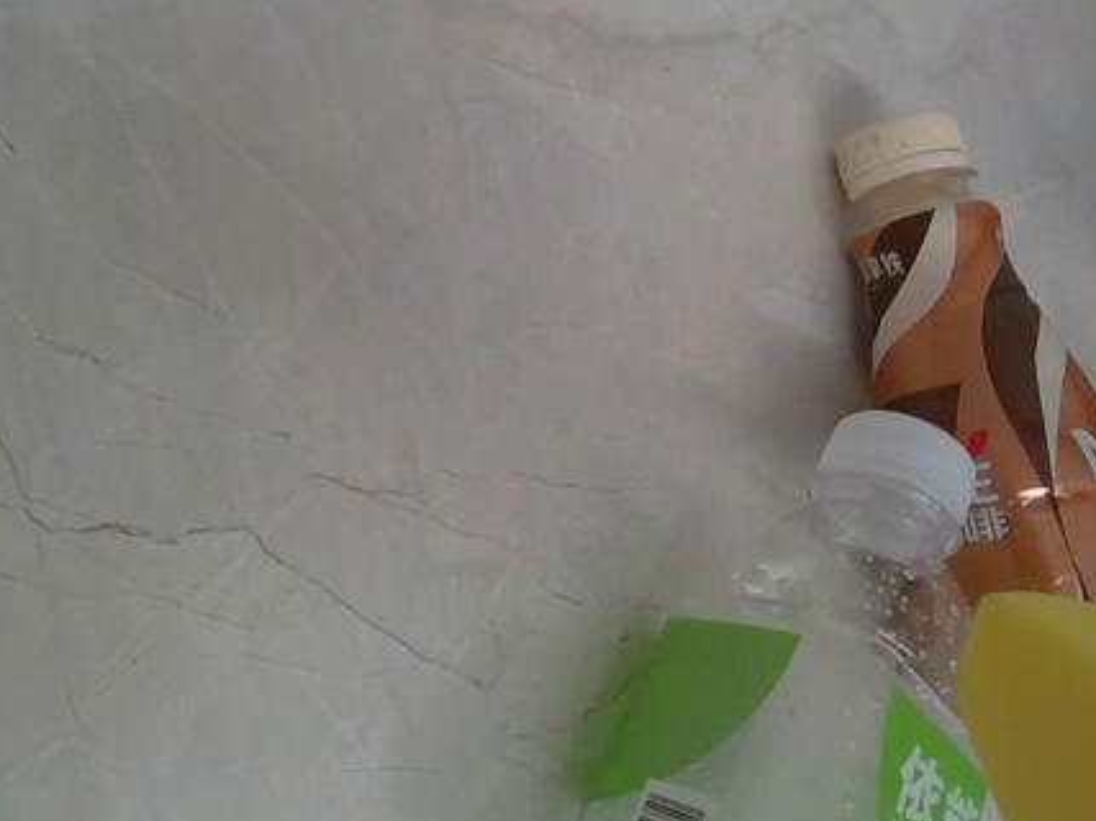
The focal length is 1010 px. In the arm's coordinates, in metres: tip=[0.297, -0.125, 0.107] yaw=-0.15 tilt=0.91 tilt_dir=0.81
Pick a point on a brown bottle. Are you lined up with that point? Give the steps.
Brown bottle: at (968, 360)
Going straight down, the gripper lands at: (133, 595)
Gap right in the image ~ 0.186 m
Gap up in the image ~ 0.048 m
Image right, in the arm's axes = (cos(yaw), sin(yaw)) = (cos(-0.15), sin(-0.15)) = (0.989, -0.149)
Image up, in the arm's axes = (-sin(yaw), cos(yaw)) = (0.149, 0.989)
Move = gap right * image right + gap up * image up = 0.186 * (0.989, -0.149) + 0.048 * (0.149, 0.989) = (0.191, 0.020) m
Target = tip + move = (0.297, -0.125) + (0.191, 0.020) = (0.488, -0.105) m
Distance to move = sqrt(0.191**2 + 0.020**2) = 0.192 m
Lined up (within 0.02 m)? 0.192 >= 0.02, so no
